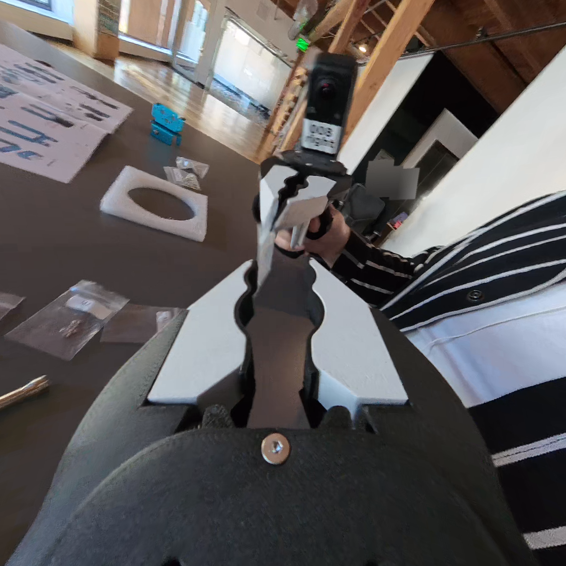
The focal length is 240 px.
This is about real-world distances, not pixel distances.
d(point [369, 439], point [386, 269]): 12.9 inches.
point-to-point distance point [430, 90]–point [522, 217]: 215.7 inches.
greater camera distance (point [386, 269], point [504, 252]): Point [386, 269].
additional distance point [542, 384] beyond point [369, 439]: 4.9 inches.
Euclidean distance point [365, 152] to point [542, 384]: 212.9 inches.
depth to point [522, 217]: 10.7 inches.
